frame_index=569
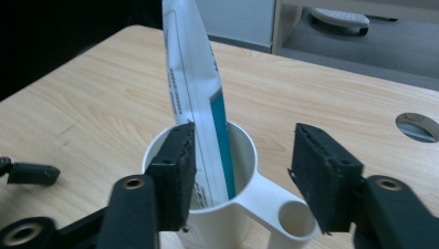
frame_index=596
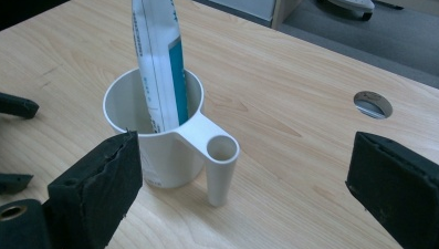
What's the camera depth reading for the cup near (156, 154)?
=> 0.179 metres
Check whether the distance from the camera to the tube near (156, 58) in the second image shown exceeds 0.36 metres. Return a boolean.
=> False
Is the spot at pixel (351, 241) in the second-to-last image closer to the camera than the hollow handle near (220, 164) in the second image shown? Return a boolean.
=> False
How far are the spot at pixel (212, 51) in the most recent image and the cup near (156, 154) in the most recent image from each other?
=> 0.243 metres
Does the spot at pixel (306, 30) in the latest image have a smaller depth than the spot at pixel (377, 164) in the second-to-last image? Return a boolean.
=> False
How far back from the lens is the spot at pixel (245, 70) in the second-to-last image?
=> 0.391 metres
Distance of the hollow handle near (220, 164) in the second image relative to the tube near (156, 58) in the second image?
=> 0.094 metres
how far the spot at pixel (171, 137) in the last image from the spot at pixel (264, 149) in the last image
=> 0.134 metres
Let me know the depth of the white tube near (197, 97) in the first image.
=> 0.156 metres
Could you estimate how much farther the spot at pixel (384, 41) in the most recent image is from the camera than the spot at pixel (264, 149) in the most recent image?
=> 1.219 metres
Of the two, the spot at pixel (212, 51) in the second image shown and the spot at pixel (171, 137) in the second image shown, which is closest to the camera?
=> The spot at pixel (171, 137) in the second image shown
